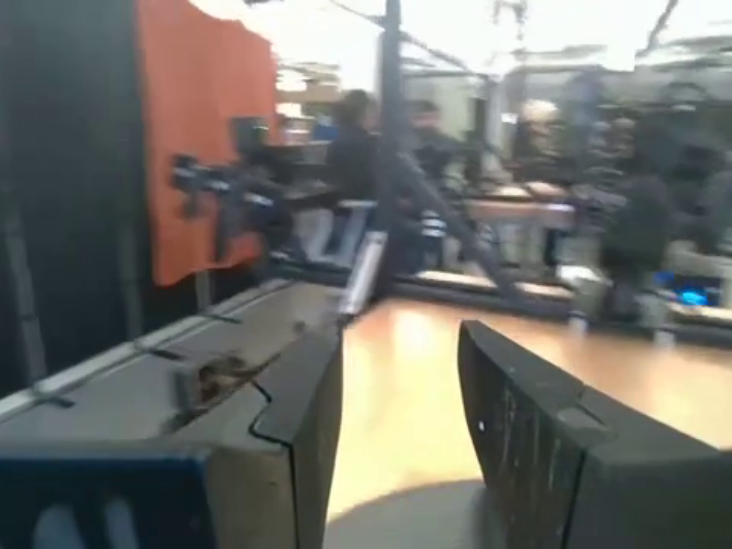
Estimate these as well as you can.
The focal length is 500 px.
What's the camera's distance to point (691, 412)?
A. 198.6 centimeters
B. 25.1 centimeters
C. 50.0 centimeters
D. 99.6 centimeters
C. 50.0 centimeters
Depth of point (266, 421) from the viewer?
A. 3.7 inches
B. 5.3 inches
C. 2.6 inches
C. 2.6 inches
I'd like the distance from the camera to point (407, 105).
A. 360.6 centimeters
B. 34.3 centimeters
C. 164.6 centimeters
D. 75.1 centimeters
D. 75.1 centimeters
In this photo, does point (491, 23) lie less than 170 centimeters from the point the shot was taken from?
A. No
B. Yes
A. No
